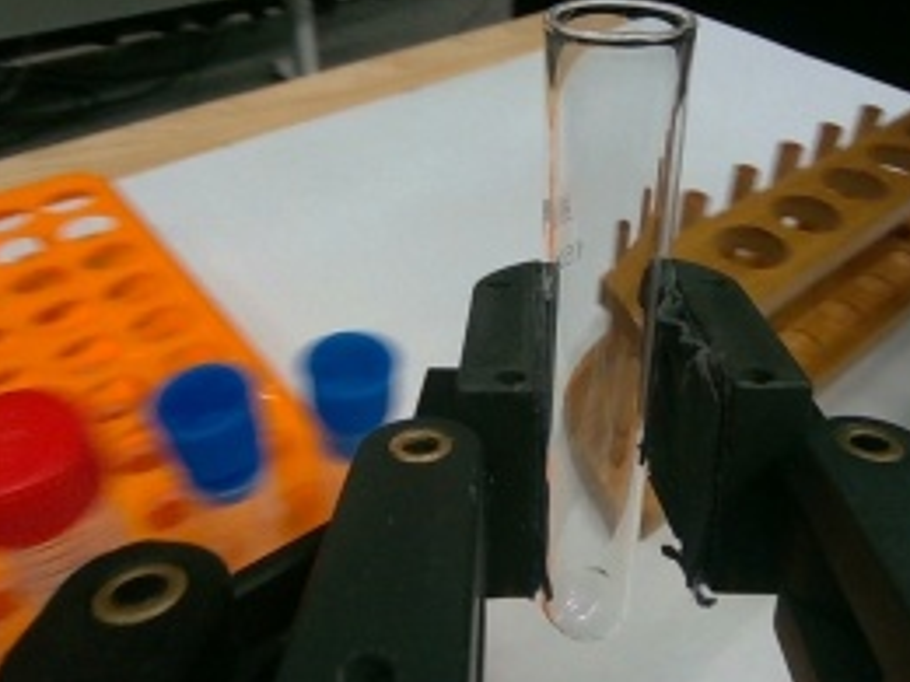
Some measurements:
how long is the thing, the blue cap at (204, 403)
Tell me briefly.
close to 2.2 cm
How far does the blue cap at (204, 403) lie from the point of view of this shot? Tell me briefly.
Maybe 11.7 cm.
